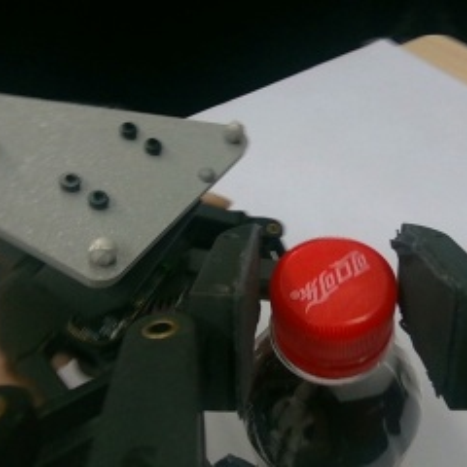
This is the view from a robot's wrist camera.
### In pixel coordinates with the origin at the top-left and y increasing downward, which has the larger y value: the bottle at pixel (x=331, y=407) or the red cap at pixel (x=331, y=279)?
the bottle

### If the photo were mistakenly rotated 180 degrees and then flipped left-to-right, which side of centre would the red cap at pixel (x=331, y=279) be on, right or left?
right

